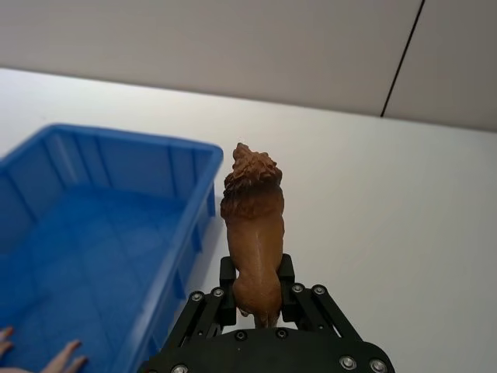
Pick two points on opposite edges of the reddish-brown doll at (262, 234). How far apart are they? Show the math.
Real size ≈ 2.9 cm
Endpoints: (226, 236), (283, 234)
Size in the image = √((283 - 226)² + (236 - 234)²) = 57 px
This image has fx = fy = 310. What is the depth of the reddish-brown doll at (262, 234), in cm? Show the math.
Depth = focal length · real size / size in the image = 310 · 2.9 / 57 = 15.8 cm
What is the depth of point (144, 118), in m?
0.46
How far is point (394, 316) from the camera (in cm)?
24.8
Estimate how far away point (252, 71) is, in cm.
49.5
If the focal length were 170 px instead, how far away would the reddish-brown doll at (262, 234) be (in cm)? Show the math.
Depth = focal length · real size / size in the image = 170 · 2.9 / 57 = 8.6 cm
